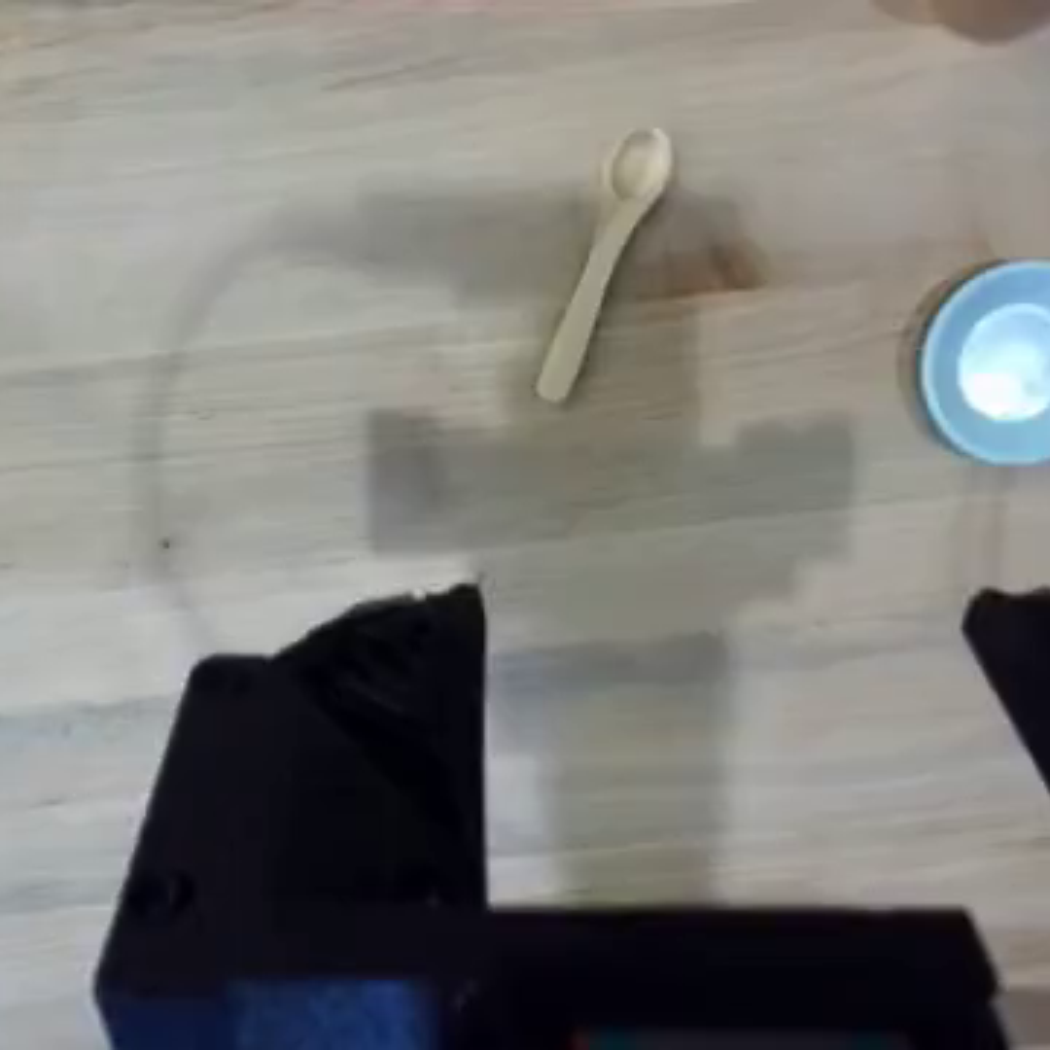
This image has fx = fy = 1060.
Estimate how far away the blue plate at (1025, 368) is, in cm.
40.5
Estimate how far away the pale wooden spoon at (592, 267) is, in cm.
40.1
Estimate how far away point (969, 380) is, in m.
0.419
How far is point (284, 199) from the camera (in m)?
0.409
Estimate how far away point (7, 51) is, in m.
0.399
